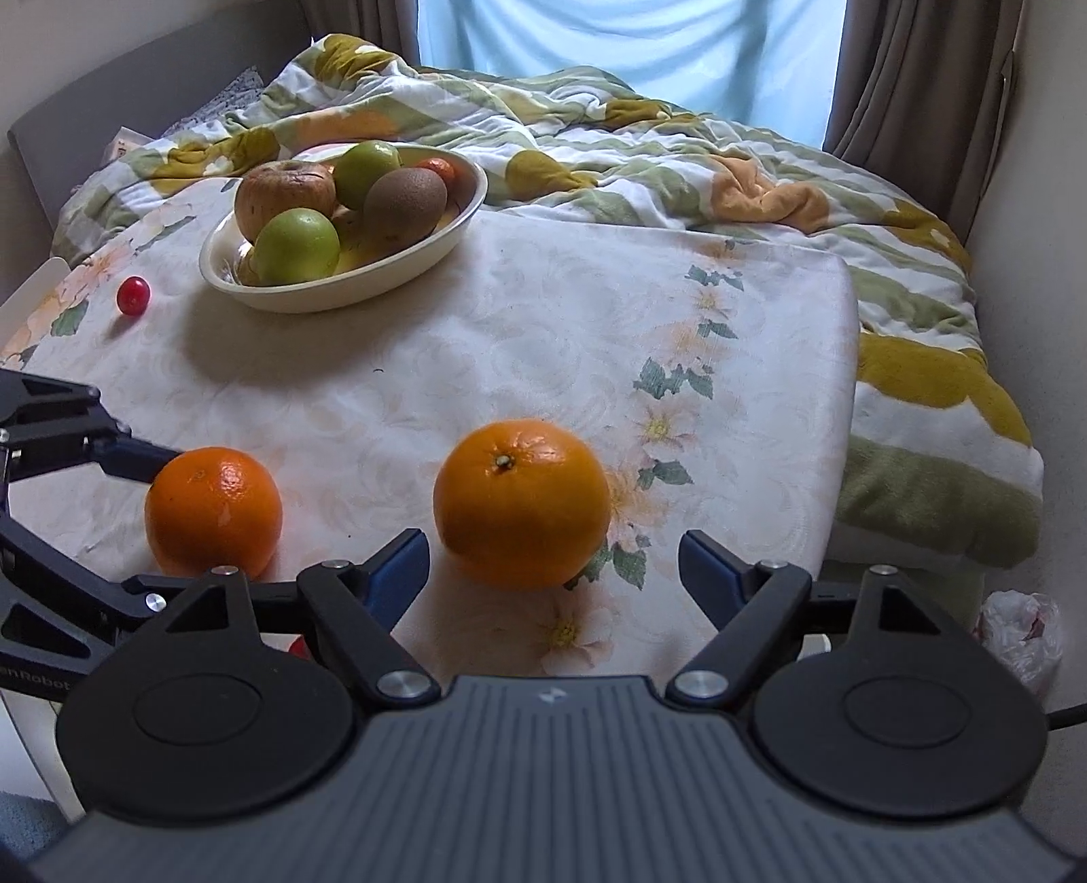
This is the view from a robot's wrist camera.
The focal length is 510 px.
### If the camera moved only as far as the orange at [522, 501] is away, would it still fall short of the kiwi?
Yes.

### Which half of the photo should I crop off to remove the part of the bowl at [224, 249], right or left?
Left.

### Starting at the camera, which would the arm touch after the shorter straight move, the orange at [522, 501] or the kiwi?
The orange.

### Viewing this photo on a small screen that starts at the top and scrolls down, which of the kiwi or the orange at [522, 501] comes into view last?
The orange.

